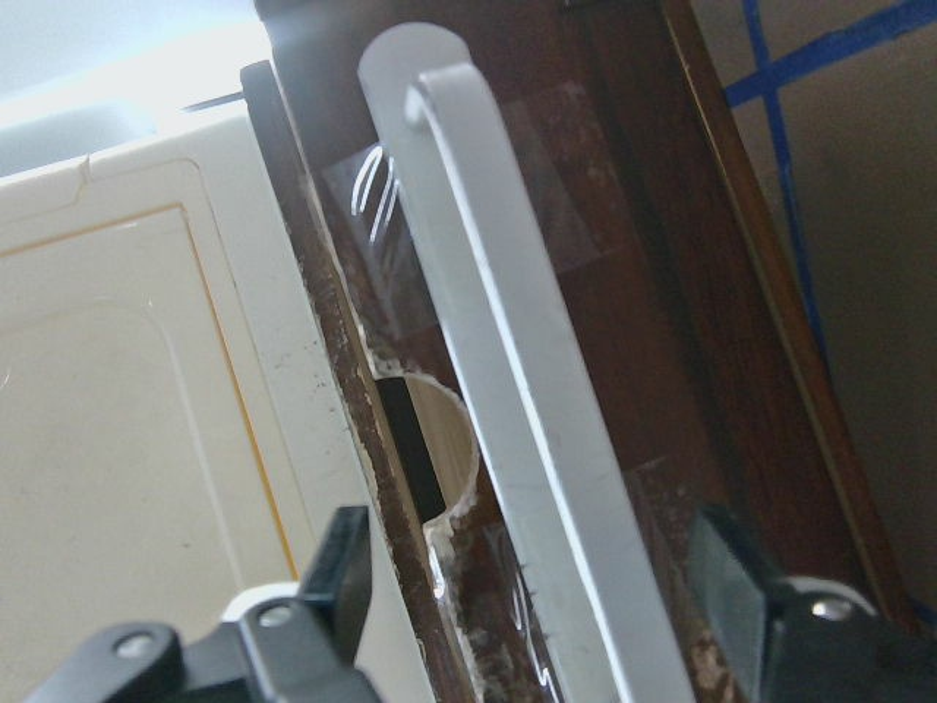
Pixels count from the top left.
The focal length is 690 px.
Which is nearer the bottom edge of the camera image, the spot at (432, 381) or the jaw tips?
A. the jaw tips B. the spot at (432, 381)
A
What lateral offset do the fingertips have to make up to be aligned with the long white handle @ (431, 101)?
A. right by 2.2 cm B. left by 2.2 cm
B
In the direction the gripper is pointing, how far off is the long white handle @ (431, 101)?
0.6 cm.
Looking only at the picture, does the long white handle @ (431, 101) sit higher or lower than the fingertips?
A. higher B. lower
A
